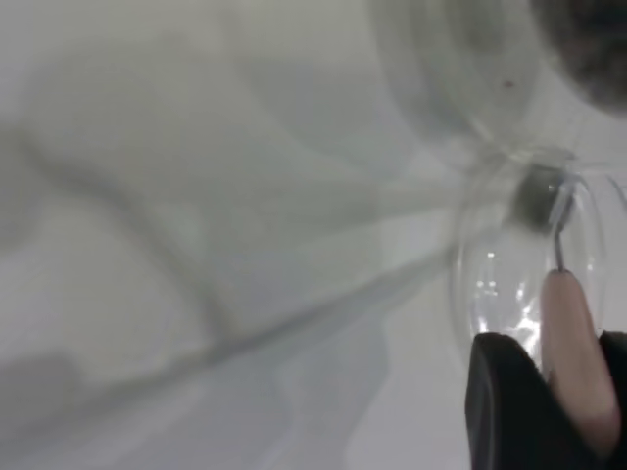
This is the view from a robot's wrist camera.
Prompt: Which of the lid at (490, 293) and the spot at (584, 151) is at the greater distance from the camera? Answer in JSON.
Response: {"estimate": "spot at (584, 151)"}

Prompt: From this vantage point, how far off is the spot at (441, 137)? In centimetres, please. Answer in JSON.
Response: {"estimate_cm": 18.3}

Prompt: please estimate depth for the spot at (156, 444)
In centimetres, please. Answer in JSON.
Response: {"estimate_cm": 12.0}

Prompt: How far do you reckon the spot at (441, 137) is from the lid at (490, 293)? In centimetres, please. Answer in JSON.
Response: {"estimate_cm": 5.6}

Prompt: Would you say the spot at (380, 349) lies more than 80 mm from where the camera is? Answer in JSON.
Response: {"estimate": true}

